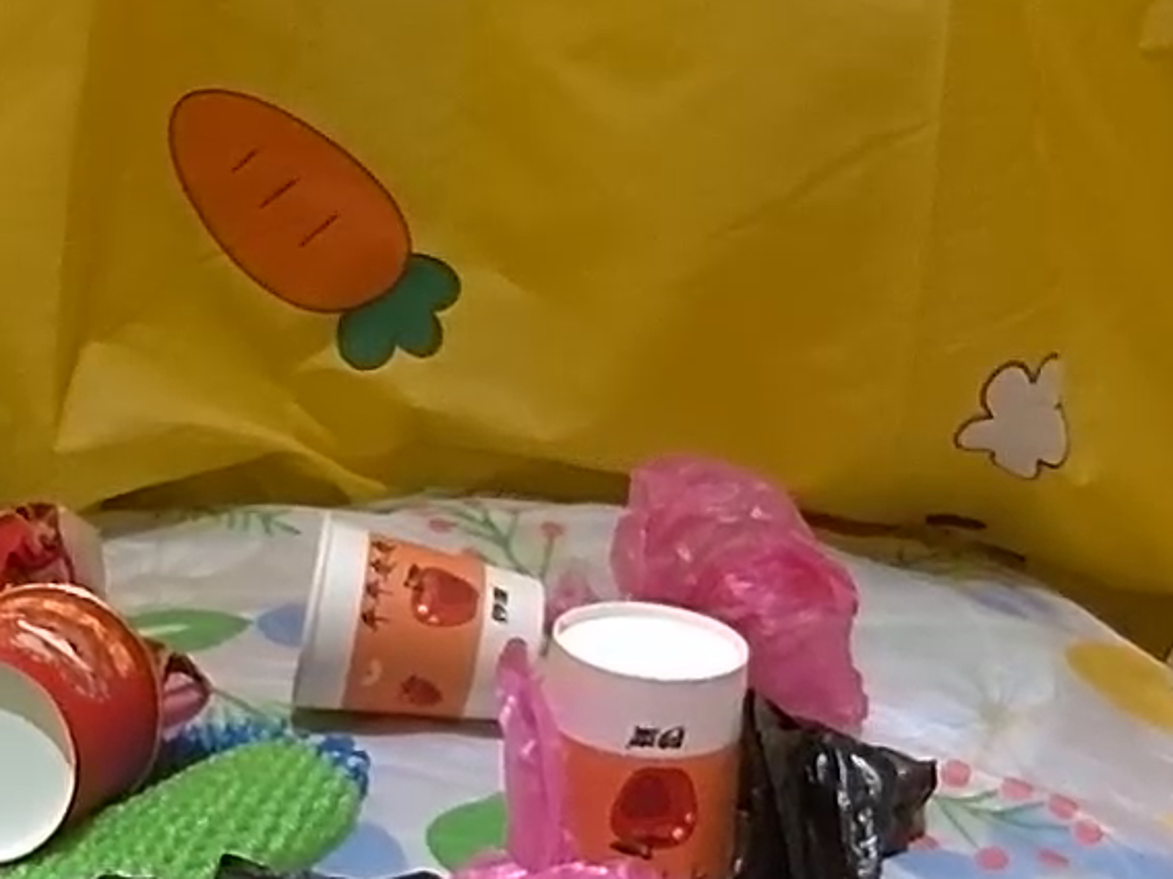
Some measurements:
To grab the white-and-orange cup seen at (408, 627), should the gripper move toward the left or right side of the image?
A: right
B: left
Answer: B
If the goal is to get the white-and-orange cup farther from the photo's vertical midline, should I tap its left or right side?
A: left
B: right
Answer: B
